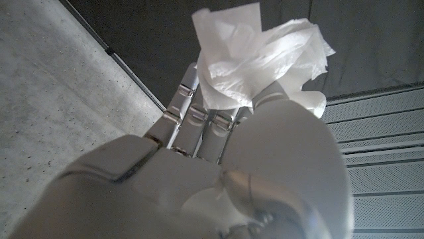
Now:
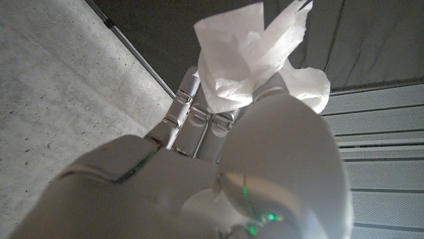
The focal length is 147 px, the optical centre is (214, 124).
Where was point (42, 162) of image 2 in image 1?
[41, 180]
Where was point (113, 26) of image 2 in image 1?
[113, 54]
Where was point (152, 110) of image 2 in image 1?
[147, 127]
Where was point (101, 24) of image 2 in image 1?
[102, 52]
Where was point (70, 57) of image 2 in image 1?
[73, 81]
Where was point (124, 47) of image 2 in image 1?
[122, 71]
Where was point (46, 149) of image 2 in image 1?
[46, 166]
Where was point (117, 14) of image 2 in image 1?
[117, 43]
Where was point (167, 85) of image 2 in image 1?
[162, 104]
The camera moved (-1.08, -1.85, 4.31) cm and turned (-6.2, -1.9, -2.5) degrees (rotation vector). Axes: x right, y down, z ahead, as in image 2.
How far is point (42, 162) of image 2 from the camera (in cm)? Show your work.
Same point in image 1: (41, 180)
Lens distortion: small, but non-square pixels can throw off triangulation
Depth by eye: about 39.6 cm
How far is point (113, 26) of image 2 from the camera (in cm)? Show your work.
Same point in image 1: (113, 54)
Lens distortion: small, but non-square pixels can throw off triangulation
Depth by eye: about 53.4 cm
